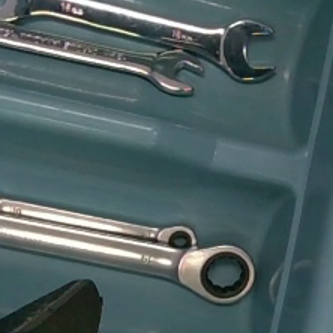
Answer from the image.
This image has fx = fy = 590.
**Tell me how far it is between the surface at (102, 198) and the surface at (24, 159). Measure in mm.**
46

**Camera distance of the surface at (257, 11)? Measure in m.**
0.349

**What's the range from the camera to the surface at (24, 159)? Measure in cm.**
33.6

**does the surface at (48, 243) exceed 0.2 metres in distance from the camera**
yes

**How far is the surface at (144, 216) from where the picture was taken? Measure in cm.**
34.4

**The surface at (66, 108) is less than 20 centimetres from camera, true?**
no

